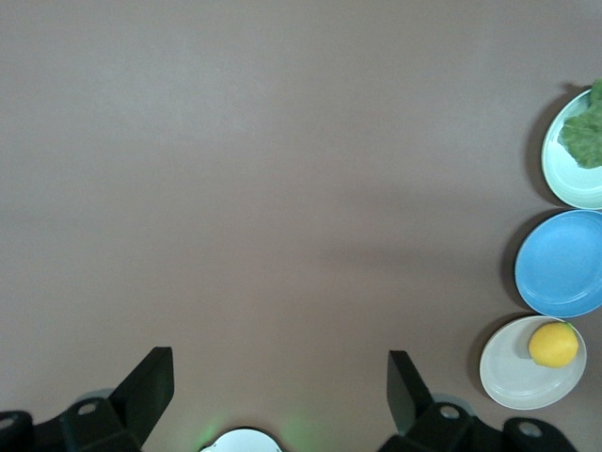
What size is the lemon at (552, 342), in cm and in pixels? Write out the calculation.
True span: about 7.5 cm
Endpoints: (548, 323), (557, 366)
Span in pixels = sqrt((557 - 548)^2 + (366 - 323)^2) = 44 px
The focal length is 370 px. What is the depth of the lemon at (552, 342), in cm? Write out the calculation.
Depth = focal length * true span / span in pixels = 370 * 7.5 / 44 = 63.1 cm
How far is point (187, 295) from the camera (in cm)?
64.8
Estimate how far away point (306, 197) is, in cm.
61.1
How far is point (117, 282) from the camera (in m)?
0.640
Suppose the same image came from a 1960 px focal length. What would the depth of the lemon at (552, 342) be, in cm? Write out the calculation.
Depth = focal length * true span / span in pixels = 1960 * 7.5 / 44 = 334.1 cm
